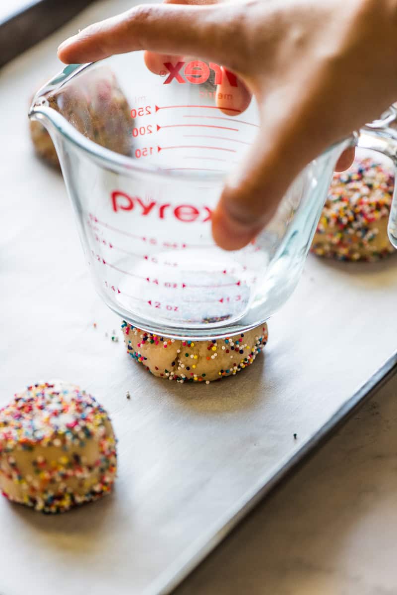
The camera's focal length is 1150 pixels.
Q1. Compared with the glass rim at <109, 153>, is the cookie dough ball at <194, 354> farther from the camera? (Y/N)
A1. Y

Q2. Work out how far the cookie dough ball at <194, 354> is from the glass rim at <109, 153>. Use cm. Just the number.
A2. 10.3

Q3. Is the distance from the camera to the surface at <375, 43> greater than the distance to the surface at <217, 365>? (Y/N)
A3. N

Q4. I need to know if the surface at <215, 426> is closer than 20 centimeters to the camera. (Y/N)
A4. N

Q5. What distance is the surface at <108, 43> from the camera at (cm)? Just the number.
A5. 37.5

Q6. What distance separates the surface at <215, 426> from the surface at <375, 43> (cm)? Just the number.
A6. 15.2

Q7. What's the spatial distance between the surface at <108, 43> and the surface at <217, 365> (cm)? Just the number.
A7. 12.5

